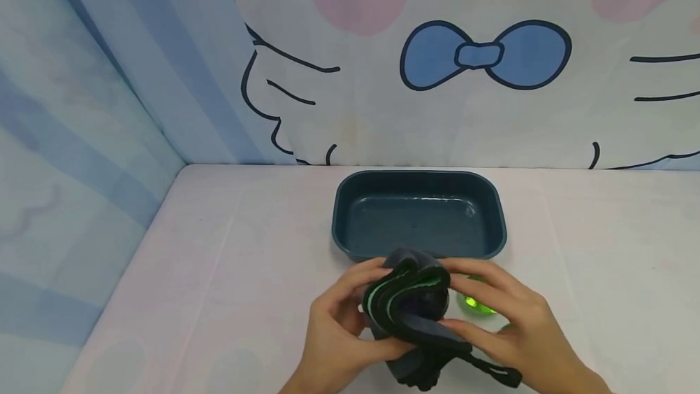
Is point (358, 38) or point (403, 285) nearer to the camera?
point (403, 285)

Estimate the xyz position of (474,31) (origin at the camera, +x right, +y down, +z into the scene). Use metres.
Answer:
(0.160, -0.234, 0.419)

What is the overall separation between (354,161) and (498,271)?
389 millimetres

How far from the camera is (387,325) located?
10.37 inches

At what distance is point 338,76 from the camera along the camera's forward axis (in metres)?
0.482

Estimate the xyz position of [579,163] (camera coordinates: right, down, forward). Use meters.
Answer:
(0.406, -0.065, 0.577)

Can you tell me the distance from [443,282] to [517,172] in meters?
0.424

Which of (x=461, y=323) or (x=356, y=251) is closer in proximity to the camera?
(x=461, y=323)

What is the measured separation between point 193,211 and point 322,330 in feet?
1.326

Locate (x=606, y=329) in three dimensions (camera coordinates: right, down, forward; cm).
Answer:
(33.4, 19.0, 42.9)

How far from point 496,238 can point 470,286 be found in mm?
233

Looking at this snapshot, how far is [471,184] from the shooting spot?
1.714ft

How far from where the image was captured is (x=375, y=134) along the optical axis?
573mm

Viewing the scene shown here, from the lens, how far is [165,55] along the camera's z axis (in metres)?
0.452

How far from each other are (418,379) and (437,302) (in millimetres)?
81

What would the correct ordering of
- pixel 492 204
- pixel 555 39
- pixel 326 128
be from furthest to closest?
pixel 326 128 > pixel 492 204 > pixel 555 39

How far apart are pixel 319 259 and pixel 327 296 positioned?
0.718ft

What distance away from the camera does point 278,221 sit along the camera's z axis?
1.916 ft

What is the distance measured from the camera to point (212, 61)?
0.445 meters

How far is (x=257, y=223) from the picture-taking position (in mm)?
587

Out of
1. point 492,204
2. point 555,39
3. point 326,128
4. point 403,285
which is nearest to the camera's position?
point 403,285

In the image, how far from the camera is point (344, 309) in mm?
345
